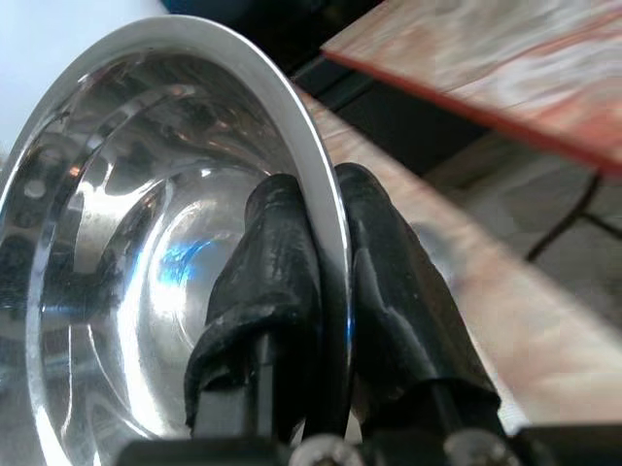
Q1. How much farther from the camera is the point at column 599, row 79 than the point at column 70, row 340?
(a) 0.10 m
(b) 0.21 m
A1. (a) 0.10 m

Q2. Tell me how far into the scene the point at column 571, row 401 sits, measured from the camera.
(a) 0.14 m
(b) 0.29 m
A2. (a) 0.14 m

Q3. Seen from the camera, which is farther off, the point at column 599, row 64 or the point at column 305, row 182?
(a) the point at column 305, row 182
(b) the point at column 599, row 64
A3. (b) the point at column 599, row 64

